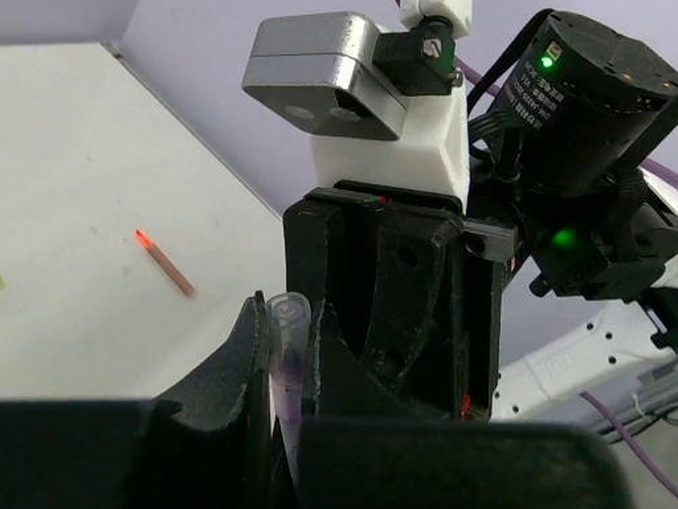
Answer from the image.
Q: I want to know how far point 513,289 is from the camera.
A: 31.7 in
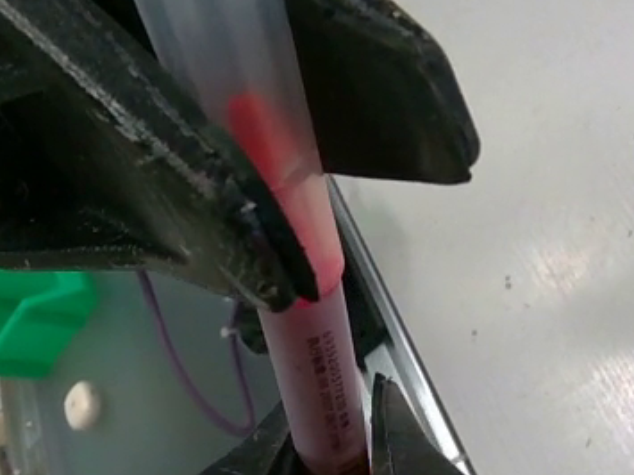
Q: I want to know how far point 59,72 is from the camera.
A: 2.5 in
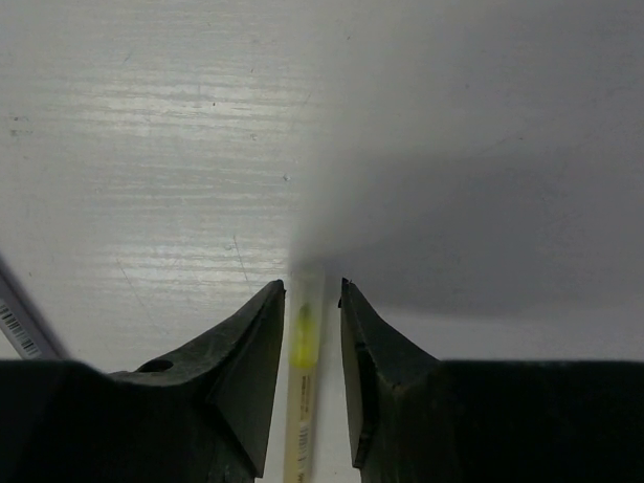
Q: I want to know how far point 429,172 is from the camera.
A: 5.6 in
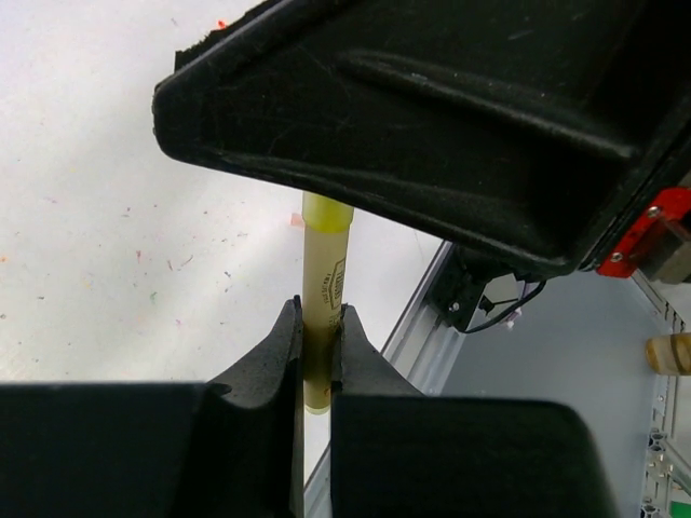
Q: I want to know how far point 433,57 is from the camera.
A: 2.6 in
